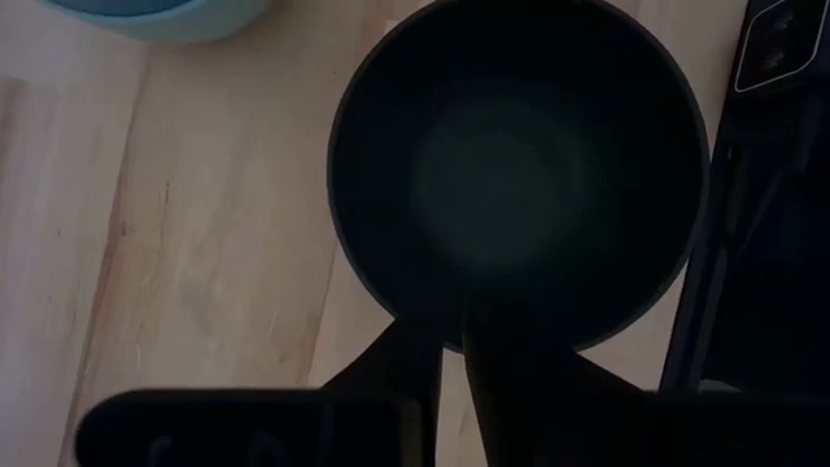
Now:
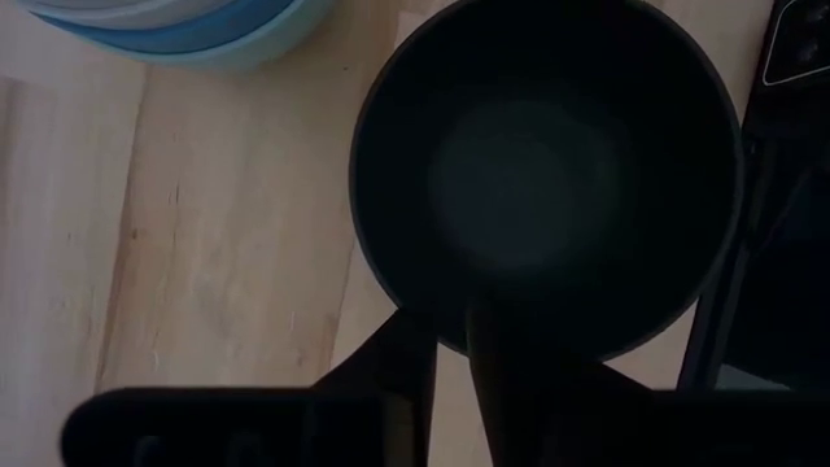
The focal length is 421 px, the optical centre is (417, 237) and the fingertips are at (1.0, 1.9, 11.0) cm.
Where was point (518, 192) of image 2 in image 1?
[497, 191]
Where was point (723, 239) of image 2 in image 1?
[689, 233]
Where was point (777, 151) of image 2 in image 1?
[751, 156]
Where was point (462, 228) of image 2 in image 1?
[442, 226]
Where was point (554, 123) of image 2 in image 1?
[532, 125]
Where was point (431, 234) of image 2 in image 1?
[410, 229]
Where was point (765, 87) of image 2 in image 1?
[737, 94]
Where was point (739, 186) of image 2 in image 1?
[706, 182]
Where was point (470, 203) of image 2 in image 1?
[450, 201]
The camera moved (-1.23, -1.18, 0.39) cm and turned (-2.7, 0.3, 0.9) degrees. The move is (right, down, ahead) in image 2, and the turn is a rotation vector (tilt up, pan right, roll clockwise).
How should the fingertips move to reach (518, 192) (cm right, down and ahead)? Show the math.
Match in image 1: (497, 191)
Lens distortion: small
With the camera's turn undone = (497, 191) rotated by (2.7, -0.3, -0.9) degrees = (494, 170)
Disparity in x = 494 - 518 = -24 px
Pixels from centre = 494 - 417 = 77 px
Depth = (focal length * move right - pixels from centre * move ahead) / disparity = (421 * (-1.23) - 77 * 0.39) / (-24) = (-517.83 - 30.03) / (-24) = -547.86 / (-24) = 22.8 cm
Right of the camera = (x - centre x) * depth / focal length = (518 - 417) * 22.8 / 421 = 5.5 cm
Down from the camera = (y - centre y) * depth / focal length = (192 - 237) * 22.8 / 421 = -2.4 cm
From the fingertips = (right, down, depth) - fingertips = (5.5, -2.4, 22.8) - (1.0, 1.9, 11.0) = (4.5, -4.3, 11.8) cm
Between the fingers? no
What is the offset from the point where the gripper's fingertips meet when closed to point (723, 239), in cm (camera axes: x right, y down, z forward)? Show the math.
Match in image 1: (689, 233)
Lens distortion: small
With the camera's turn undone = (689, 233) rotated by (2.7, -0.3, -0.9) degrees = (686, 209)
Disparity in x = 686 - 723 = -37 px
Pixels from centre = 686 - 417 = 269 px
Depth = (focal length * move right - pixels from centre * move ahead) / disparity = (421 * (-1.23) - 269 * 0.39) / (-37) = (-517.83 - 104.91) / (-37) = -622.74 / (-37) = 16.8 cm
Right of the camera = (x - centre x) * depth / focal length = (723 - 417) * 16.8 / 421 = 12.2 cm
Down from the camera = (y - centre y) * depth / focal length = (239 - 237) * 16.8 / 421 = 0.1 cm
From the fingertips = (right, down, depth) - fingertips = (12.2, 0.1, 16.8) - (1.0, 1.9, 11.0) = (11.2, -1.8, 5.8) cm
Between the fingers? no
